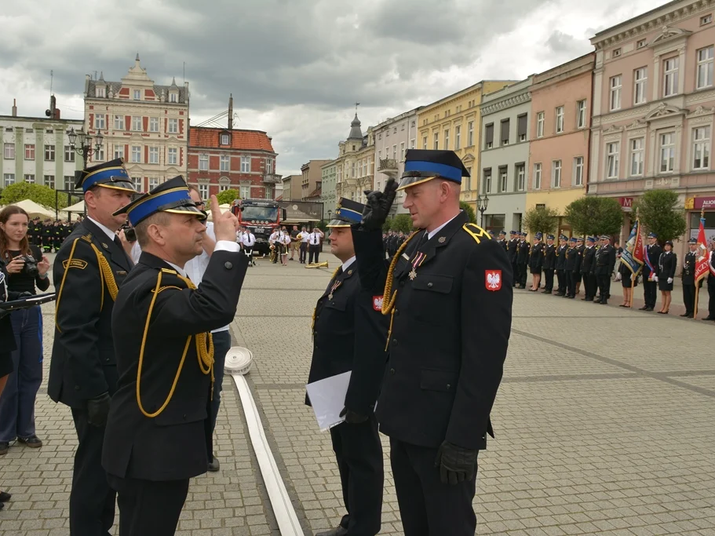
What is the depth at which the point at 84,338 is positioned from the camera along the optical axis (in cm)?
317

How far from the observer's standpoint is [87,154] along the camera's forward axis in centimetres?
1989

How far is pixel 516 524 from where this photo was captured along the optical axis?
13.5ft

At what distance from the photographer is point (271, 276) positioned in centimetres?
2380

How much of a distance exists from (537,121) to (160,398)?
4091cm

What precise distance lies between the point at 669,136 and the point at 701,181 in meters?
3.21

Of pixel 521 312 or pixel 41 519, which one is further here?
pixel 521 312

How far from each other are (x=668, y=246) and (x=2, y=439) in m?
17.2

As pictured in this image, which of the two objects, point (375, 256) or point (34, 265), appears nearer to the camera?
point (375, 256)

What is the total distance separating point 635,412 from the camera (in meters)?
6.94

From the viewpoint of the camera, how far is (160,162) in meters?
75.6

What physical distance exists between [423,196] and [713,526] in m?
3.17

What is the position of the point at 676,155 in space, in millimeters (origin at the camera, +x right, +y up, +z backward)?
(15174, 5333, -29280)

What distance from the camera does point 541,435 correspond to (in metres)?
6.05

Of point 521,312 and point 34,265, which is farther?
point 521,312

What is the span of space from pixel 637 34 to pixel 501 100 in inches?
516

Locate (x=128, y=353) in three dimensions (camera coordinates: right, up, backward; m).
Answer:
(-0.97, -0.36, -2.56)

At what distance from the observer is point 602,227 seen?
28279 mm

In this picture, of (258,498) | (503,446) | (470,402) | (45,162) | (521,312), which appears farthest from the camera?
(45,162)

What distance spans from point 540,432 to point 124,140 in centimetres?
7605

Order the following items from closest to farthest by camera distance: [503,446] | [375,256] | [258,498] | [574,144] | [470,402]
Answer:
[470,402]
[375,256]
[258,498]
[503,446]
[574,144]

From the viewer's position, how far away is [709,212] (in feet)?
90.7

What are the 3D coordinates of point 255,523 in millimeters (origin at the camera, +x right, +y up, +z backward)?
(-664, -1664, -3952)
